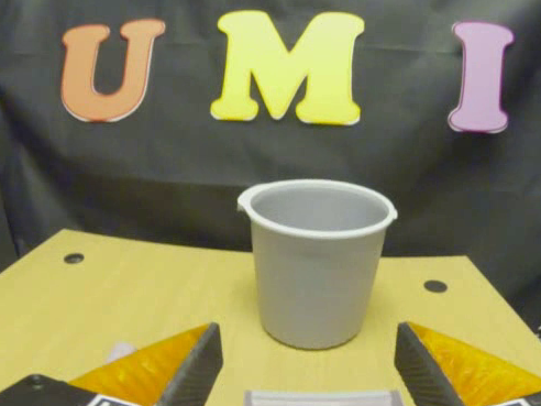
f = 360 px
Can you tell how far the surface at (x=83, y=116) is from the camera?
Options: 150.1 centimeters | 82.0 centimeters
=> 82.0 centimeters
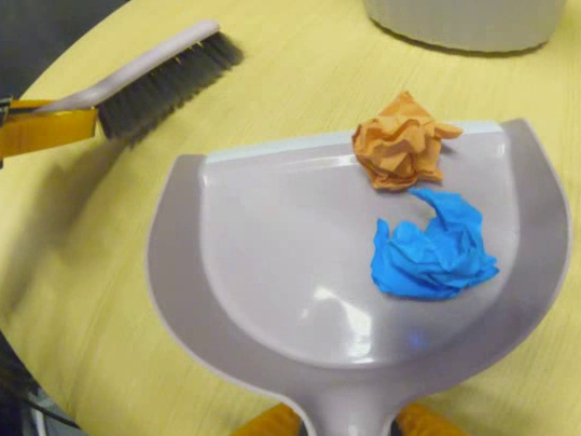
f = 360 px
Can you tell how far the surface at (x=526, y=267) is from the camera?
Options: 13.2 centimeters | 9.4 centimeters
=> 13.2 centimeters
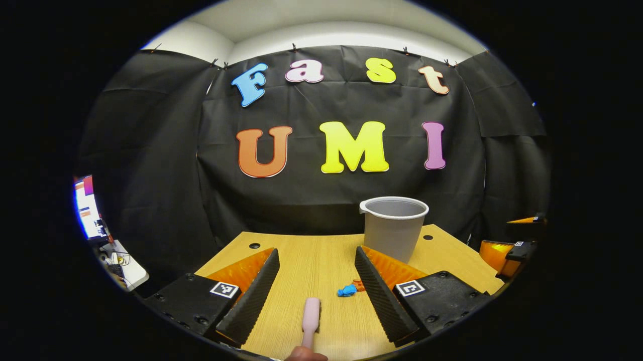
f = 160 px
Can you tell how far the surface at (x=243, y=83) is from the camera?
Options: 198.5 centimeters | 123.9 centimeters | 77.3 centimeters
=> 77.3 centimeters
